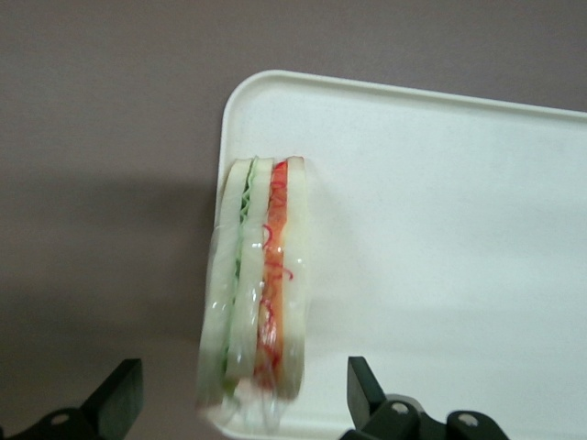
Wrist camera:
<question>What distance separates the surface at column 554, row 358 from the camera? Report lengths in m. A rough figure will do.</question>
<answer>roughly 0.28 m</answer>
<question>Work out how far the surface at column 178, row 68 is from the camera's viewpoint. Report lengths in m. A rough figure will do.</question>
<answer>roughly 0.24 m</answer>
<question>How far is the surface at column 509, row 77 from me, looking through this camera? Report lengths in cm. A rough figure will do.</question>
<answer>roughly 25 cm</answer>
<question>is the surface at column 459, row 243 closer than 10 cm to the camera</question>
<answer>no</answer>
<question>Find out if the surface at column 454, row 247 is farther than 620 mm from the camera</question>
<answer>no</answer>
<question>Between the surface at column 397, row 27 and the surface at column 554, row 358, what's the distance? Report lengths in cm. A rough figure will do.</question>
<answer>roughly 28 cm</answer>
